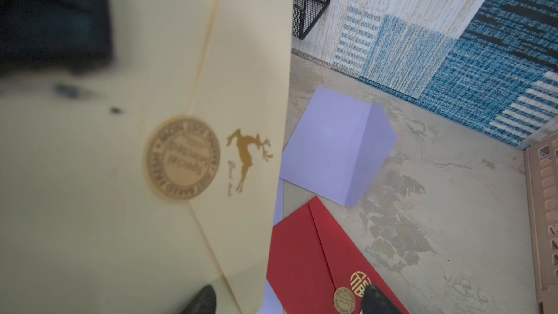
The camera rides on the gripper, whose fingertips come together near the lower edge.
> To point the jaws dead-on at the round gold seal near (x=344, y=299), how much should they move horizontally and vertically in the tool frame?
5.9 centimeters to the right, 12.5 centimeters down
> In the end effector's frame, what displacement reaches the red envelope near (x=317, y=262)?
3.1 centimeters to the right, 10.4 centimeters down, 12.2 centimeters forward
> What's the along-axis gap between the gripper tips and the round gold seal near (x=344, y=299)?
9.2 centimeters
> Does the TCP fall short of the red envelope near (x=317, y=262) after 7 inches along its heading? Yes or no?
No
